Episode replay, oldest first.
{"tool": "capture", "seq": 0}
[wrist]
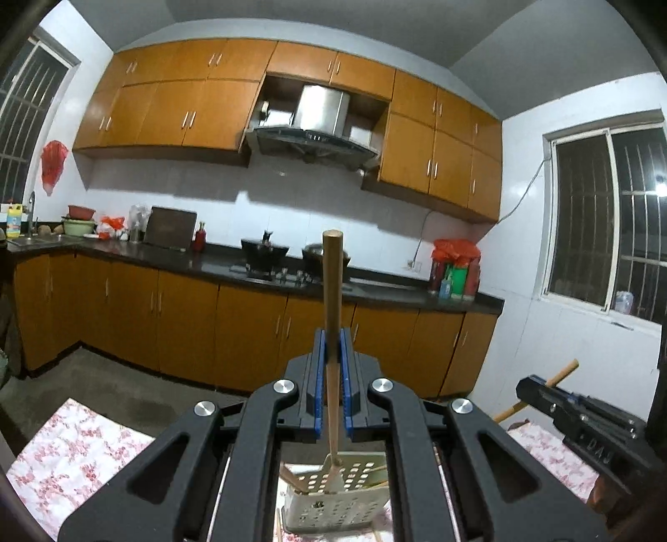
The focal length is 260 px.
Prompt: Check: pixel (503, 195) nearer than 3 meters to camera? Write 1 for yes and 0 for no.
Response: 1

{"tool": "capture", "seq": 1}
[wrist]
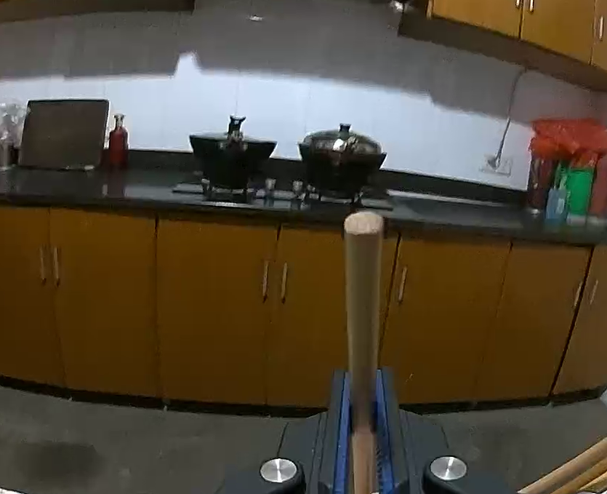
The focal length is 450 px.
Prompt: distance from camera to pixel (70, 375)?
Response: 1.44 meters

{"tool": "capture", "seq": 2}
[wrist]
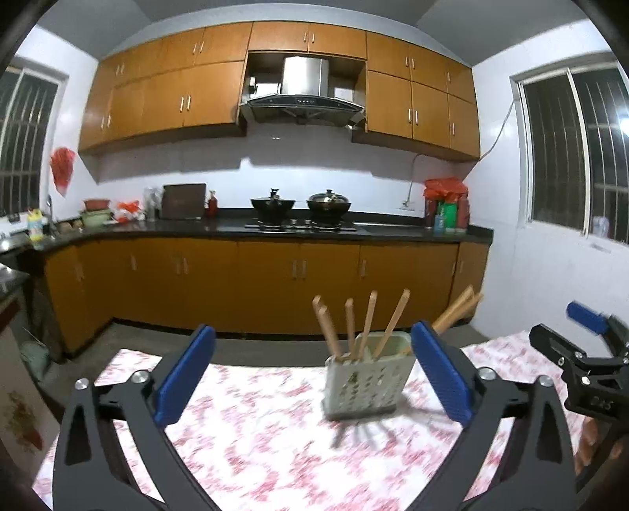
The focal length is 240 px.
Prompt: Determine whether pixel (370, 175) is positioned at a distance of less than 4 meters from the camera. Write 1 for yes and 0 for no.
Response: 1

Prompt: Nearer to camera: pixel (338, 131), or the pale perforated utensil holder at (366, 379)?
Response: the pale perforated utensil holder at (366, 379)

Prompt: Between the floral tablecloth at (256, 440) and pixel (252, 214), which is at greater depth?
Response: pixel (252, 214)

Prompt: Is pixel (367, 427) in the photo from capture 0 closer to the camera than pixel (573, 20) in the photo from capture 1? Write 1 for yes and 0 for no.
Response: 1

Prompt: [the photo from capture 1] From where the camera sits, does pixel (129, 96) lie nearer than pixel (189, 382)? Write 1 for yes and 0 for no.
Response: 0

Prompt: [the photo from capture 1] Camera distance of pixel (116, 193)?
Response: 1.35 meters

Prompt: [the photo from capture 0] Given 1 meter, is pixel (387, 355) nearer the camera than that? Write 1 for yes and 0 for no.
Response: 0

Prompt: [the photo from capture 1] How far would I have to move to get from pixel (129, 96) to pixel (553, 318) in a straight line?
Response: 1.96 meters

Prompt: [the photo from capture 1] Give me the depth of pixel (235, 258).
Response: 1.38 meters

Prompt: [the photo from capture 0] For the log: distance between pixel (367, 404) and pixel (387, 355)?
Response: 1.56 meters

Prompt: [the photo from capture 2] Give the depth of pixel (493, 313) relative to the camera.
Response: 1.56 meters

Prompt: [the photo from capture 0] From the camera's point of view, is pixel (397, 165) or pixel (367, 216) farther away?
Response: pixel (367, 216)

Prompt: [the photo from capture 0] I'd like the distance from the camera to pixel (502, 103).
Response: 1.53 meters

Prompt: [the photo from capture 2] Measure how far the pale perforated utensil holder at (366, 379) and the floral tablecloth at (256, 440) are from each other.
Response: 0.20 meters

